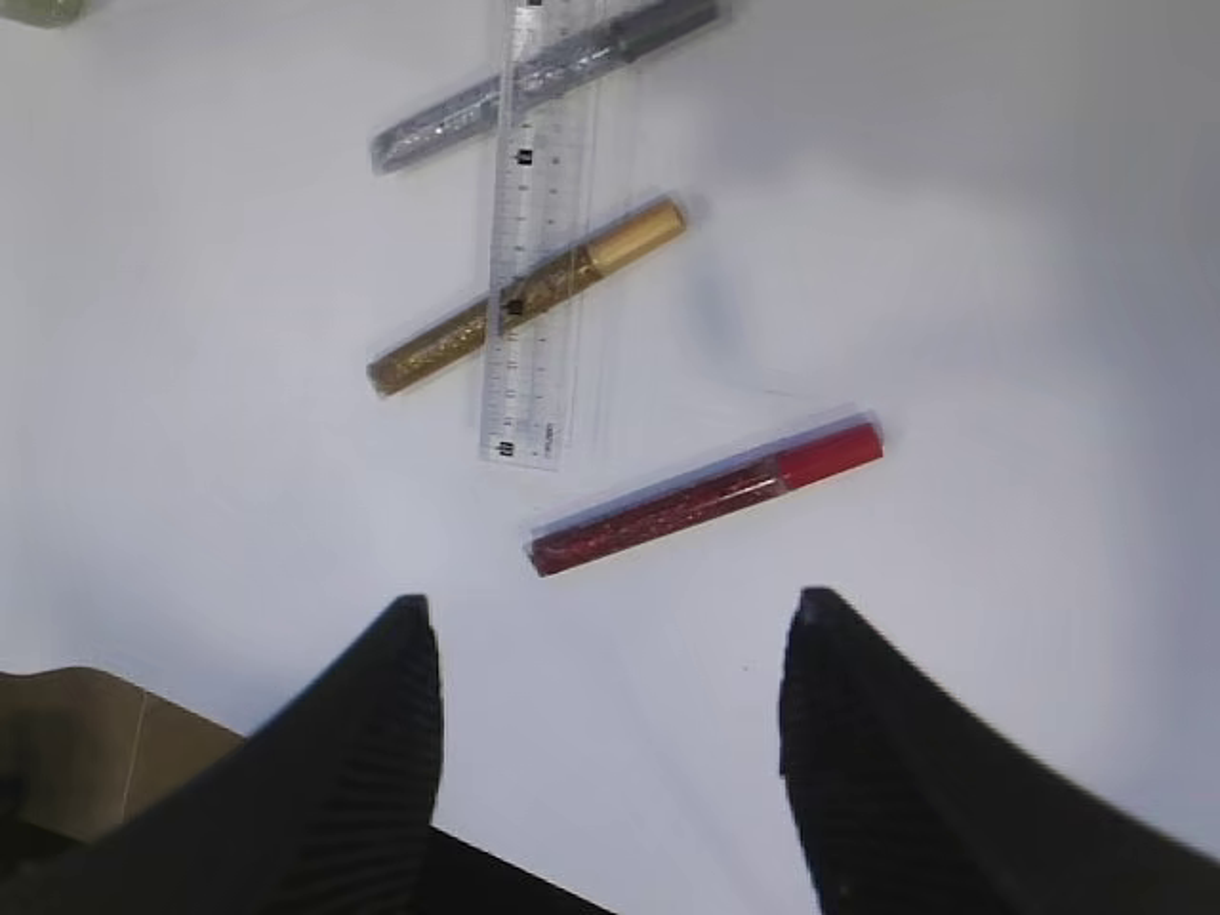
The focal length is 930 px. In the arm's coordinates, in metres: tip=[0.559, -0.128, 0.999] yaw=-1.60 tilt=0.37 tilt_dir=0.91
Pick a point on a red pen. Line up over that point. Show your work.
Red pen: at (706, 496)
Where the gripper would land: (774, 373)
Offset right in the picture ≈ -0.020 m
Offset up in the picture ≈ -0.042 m
Picture right, in the arm's axes = (cos(yaw), sin(yaw)) = (cos(-1.60), sin(-1.60)) = (-0.029, -1.000)
Picture up, in the arm's axes = (-sin(yaw), cos(yaw)) = (1.000, -0.029)
Move = offset right × picture right + offset up × picture up = -0.020 × (-0.029, -1.000) + (-0.042) × (1.000, -0.029) = (-0.041, 0.021) m
New position = tip + move = (0.559, -0.128) + (-0.041, 0.021) = (0.518, -0.107) m
Length of the move = √((-0.041)² + 0.021²) = 0.046 m
Lined up already (within 0.02 m)? 0.046 ≥ 0.02, so no
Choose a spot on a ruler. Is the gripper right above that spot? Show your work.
Ruler: at (538, 250)
Where the gripper would land: (774, 373)
Offset right in the picture ≈ -0.080 m
Offset up in the picture ≈ 0.040 m
Picture right, in the arm's axes = (cos(yaw), sin(yaw)) = (cos(-1.60), sin(-1.60)) = (-0.029, -1.000)
Picture up, in the arm's axes = (-sin(yaw), cos(yaw)) = (1.000, -0.029)
Move = offset right × picture right + offset up × picture up = -0.080 × (-0.029, -1.000) + 0.040 × (1.000, -0.029) = (0.042, 0.079) m
New position = tip + move = (0.559, -0.128) + (0.042, 0.079) = (0.601, -0.049) m
Length of the move = √(0.042² + 0.079²) = 0.089 m
Lined up (within 0.02 m)? 0.089 ≥ 0.02, so no
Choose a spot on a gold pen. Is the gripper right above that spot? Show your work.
Gold pen: at (525, 294)
Where the gripper would land: (774, 373)
Offset right in the picture ≈ -0.085 m
Offset up in the picture ≈ 0.026 m
Picture right, in the arm's axes = (cos(yaw), sin(yaw)) = (cos(-1.60), sin(-1.60)) = (-0.029, -1.000)
Picture up, in the arm's axes = (-sin(yaw), cos(yaw)) = (1.000, -0.029)
Move = offset right × picture right + offset up × picture up = -0.085 × (-0.029, -1.000) + 0.026 × (1.000, -0.029) = (0.028, 0.084) m
New position = tip + move = (0.559, -0.128) + (0.028, 0.084) = (0.587, -0.044) m
Length of the move = √(0.028² + 0.084²) = 0.089 m
Lined up (within 0.02 m)? 0.089 ≥ 0.02, so no
